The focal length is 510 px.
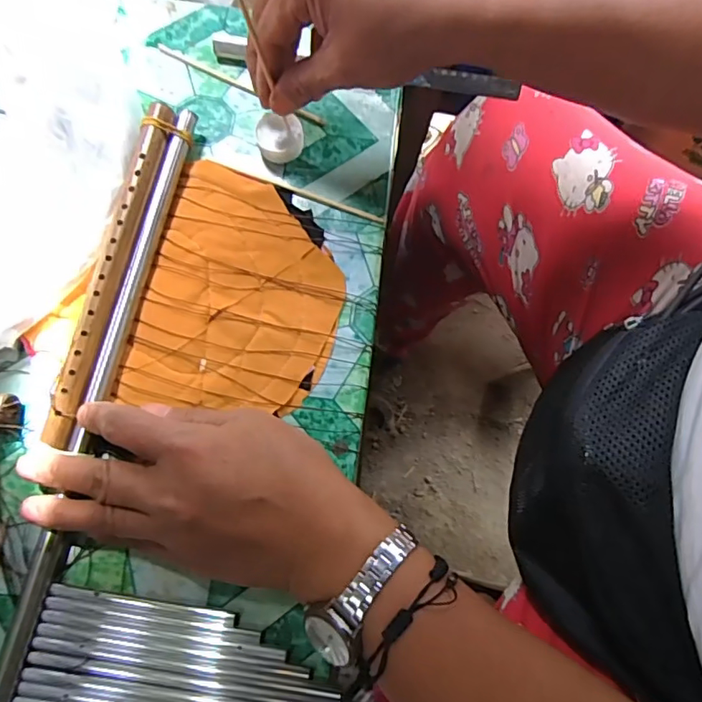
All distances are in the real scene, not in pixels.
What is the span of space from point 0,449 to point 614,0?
410 mm

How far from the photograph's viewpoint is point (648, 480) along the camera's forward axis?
0.274m

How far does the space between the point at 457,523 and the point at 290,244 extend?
2.186ft

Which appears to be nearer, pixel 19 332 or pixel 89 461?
pixel 89 461

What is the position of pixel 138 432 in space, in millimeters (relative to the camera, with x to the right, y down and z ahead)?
(-101, 39, 248)

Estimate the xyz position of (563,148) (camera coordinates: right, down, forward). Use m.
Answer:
(0.168, -0.159, 0.403)

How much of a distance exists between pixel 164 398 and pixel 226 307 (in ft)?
0.207

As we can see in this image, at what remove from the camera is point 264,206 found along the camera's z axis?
1.082 ft

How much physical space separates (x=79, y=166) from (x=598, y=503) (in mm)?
363

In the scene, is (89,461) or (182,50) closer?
(89,461)

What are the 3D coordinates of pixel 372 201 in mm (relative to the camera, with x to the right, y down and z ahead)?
(14, -97, 337)

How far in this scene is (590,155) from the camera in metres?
0.398

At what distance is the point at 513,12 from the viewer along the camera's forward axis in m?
0.251

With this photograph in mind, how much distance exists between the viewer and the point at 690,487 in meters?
0.266

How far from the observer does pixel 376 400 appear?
892mm

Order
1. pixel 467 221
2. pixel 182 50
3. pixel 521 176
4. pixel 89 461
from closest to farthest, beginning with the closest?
1. pixel 89 461
2. pixel 182 50
3. pixel 521 176
4. pixel 467 221

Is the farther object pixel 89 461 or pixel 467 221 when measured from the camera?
pixel 467 221

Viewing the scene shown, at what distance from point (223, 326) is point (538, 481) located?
0.228 metres

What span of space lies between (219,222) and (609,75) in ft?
0.790

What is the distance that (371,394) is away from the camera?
888 mm

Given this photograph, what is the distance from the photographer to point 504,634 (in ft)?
0.754

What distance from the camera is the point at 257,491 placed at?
0.791ft

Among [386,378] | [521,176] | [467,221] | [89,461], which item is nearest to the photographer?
[89,461]
